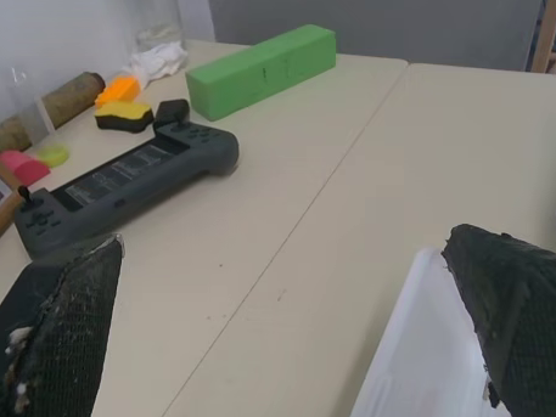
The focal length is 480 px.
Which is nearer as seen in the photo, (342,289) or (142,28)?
(342,289)

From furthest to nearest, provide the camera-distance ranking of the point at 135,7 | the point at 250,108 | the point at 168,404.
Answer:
the point at 135,7 > the point at 250,108 > the point at 168,404

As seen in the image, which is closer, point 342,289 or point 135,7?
point 342,289

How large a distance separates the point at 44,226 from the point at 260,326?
0.195m

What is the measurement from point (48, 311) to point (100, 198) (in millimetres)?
356

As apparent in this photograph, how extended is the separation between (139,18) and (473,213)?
0.544m

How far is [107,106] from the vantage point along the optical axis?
0.582 meters

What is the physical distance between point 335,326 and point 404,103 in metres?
0.313

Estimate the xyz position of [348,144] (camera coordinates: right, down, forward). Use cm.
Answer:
(7.0, -6.5, 49.0)

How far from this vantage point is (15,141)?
21.08 inches

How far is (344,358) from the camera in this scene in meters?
0.301

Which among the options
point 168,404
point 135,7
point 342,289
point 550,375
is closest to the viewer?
point 550,375

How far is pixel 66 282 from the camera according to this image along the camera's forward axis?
7.1 centimetres

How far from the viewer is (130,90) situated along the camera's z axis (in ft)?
2.066

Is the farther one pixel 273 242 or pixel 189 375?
pixel 273 242

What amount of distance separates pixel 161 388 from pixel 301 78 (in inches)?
17.04

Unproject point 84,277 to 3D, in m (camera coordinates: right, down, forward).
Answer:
(-0.032, 0.012, 0.078)

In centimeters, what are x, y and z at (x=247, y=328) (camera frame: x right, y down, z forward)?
(-2.1, 8.2, 32.5)

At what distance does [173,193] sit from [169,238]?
64 mm

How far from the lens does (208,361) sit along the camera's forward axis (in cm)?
30.7

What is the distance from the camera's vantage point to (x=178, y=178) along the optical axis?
1.421 ft

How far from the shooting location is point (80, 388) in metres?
0.074

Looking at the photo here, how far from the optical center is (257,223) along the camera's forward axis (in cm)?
40.8
